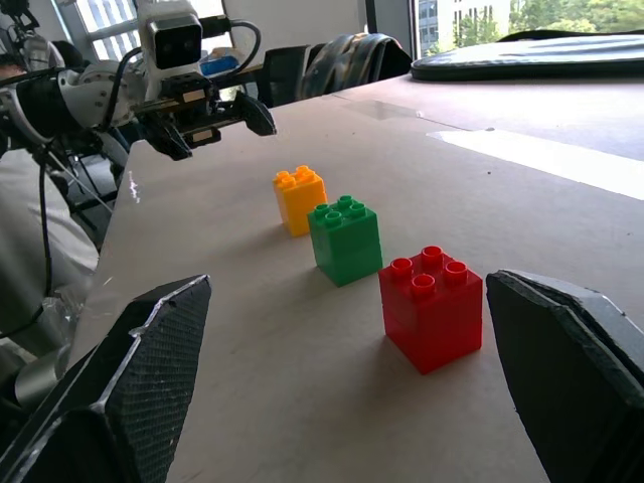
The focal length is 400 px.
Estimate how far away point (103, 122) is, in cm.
39.9
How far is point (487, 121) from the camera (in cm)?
44.4
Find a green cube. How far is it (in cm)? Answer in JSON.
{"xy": [345, 236], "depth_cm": 21.8}
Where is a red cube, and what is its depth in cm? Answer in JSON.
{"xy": [433, 297], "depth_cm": 15.1}
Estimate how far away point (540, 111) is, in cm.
43.9
